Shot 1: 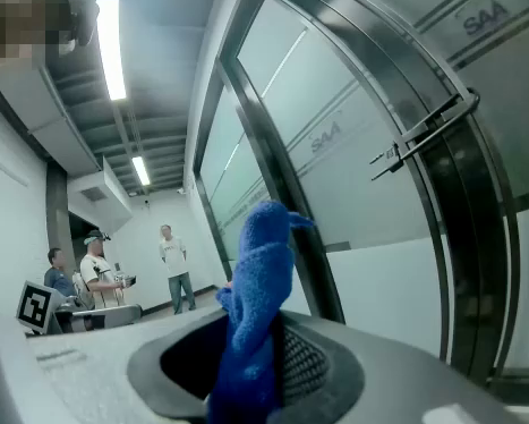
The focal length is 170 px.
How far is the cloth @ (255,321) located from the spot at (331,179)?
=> ~83.2 cm.
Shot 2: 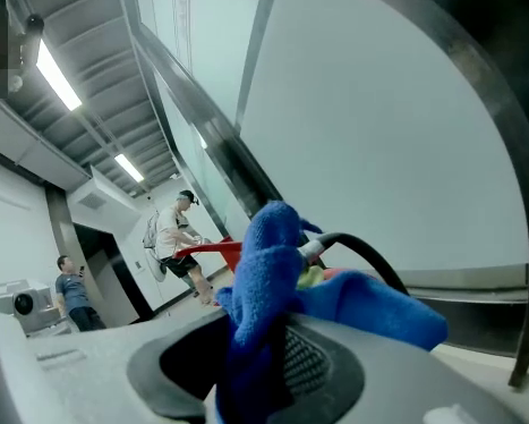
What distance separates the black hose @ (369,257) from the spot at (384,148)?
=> ~21.1 cm.
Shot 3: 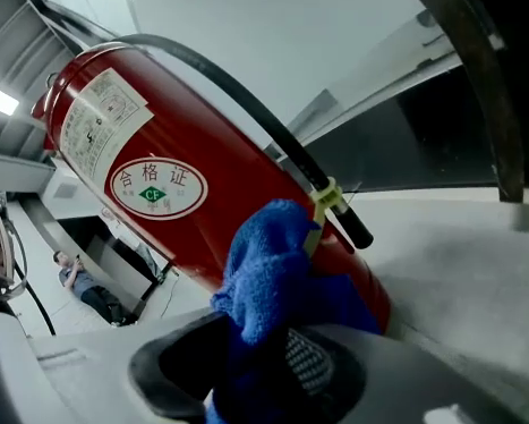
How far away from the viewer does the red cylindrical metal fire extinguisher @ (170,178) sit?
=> ~9.1 cm.
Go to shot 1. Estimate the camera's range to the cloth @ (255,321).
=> ~7.9 cm.
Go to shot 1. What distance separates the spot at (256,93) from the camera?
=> ~109.8 cm.
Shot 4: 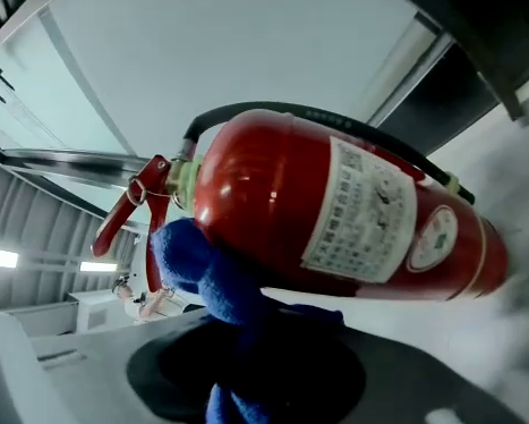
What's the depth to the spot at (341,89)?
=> ~25.6 cm.
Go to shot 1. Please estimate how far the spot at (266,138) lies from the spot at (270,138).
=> ~3.7 cm.
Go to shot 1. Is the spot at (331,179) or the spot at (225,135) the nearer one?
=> The spot at (331,179).
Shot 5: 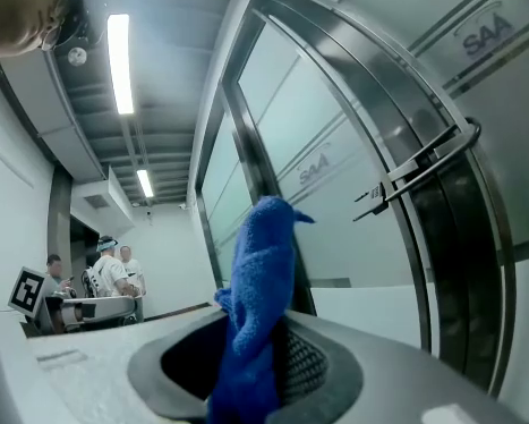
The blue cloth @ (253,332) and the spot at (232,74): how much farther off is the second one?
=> ~120.5 cm.
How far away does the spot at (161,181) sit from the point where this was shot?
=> ~378.6 cm.
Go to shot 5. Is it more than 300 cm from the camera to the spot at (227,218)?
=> No.
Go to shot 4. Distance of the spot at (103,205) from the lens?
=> ~186.4 cm.
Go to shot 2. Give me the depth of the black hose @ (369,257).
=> ~14.2 cm.
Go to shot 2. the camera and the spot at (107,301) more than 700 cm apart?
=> No.
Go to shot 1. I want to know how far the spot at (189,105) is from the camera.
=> ~241.8 cm.
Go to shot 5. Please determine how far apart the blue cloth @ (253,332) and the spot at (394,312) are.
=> ~69.7 cm.
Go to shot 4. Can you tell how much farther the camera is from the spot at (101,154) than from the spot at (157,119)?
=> ~17.1 cm.
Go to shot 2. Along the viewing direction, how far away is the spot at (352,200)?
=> ~37.1 cm.
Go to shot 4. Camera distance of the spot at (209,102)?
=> ~32.9 cm.
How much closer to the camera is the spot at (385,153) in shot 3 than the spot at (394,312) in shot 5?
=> 23.3 cm.
